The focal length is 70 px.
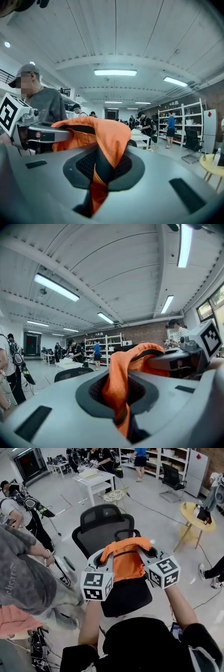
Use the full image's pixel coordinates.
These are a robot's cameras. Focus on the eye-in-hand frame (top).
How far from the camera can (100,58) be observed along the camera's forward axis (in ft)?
4.64

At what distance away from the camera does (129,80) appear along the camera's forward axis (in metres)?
2.64

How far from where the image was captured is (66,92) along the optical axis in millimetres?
5598

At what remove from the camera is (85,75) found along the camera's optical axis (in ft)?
7.52

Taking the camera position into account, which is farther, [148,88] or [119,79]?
[148,88]

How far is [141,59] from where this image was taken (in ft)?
4.64

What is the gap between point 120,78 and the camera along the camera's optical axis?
2.52m

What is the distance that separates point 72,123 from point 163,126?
532.5 cm

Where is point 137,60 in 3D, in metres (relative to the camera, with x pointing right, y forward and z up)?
(0.692, 1.422, 1.339)

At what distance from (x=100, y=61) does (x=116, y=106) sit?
4.08 m

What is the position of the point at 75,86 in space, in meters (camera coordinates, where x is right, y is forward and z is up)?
(-1.875, 2.954, 1.331)

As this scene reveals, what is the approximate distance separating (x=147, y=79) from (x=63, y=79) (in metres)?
3.42

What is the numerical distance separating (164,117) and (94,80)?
4656 millimetres

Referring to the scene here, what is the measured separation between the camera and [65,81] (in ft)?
7.22

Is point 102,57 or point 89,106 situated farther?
point 89,106

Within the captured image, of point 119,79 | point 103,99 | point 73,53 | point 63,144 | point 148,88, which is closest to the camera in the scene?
point 63,144

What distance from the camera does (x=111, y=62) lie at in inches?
57.18

